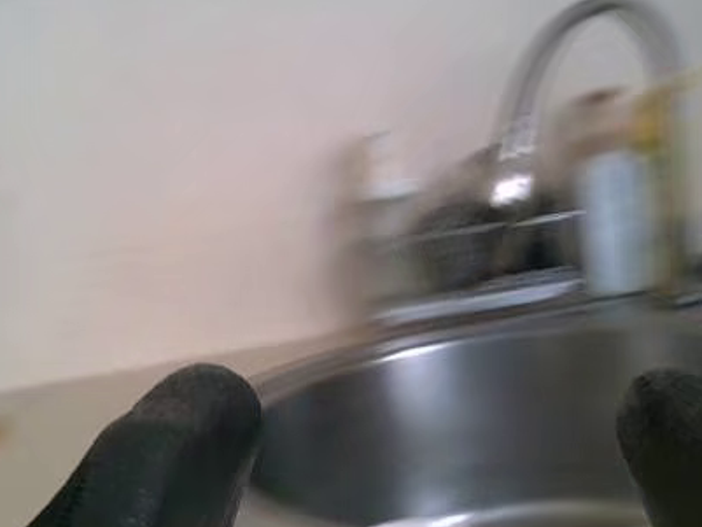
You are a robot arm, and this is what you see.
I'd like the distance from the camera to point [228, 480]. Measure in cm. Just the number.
8.5
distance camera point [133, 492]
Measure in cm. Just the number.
6.5
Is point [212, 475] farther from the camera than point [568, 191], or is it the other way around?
point [568, 191]
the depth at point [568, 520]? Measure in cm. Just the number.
54.1
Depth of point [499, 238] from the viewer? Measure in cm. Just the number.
60.8
